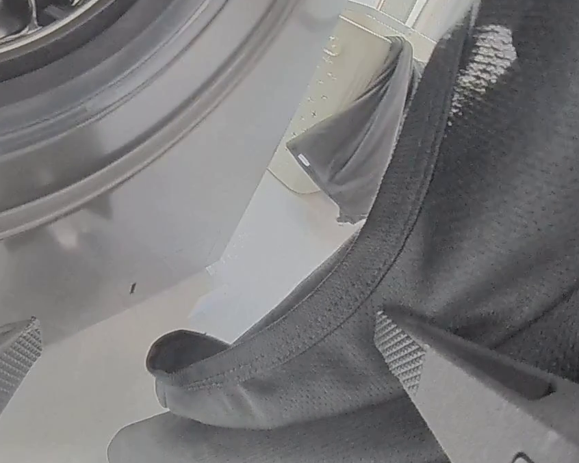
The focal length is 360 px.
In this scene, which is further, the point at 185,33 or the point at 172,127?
the point at 172,127

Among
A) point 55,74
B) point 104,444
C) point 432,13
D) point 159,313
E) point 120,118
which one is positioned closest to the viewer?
point 55,74

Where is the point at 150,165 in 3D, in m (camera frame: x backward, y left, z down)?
(-0.243, 0.101, -0.046)

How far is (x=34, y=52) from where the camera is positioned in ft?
0.54

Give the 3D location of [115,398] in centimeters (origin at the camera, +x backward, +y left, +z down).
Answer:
(-36.1, 18.2, 19.7)

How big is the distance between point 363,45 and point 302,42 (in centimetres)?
30.0

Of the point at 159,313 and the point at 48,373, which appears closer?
the point at 48,373

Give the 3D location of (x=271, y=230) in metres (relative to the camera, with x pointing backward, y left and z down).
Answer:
(-0.646, 0.032, -0.001)

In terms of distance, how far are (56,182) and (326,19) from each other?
251 millimetres

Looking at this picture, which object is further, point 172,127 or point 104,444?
point 104,444

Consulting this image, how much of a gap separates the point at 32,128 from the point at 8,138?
14 mm

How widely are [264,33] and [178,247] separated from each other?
9.79 inches

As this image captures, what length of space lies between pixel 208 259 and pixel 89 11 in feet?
1.20

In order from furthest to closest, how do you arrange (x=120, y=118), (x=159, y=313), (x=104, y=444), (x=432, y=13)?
(x=432, y=13) > (x=159, y=313) > (x=104, y=444) > (x=120, y=118)

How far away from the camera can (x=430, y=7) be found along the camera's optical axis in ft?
5.74

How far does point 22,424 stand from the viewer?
290mm

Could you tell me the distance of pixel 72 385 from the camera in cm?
34.3

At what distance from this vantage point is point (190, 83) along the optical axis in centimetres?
22.0

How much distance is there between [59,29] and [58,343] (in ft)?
1.13

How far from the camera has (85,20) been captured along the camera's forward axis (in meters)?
0.18

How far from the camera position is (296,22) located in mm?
244

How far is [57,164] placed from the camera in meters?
0.18

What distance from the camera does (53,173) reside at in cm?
18.7
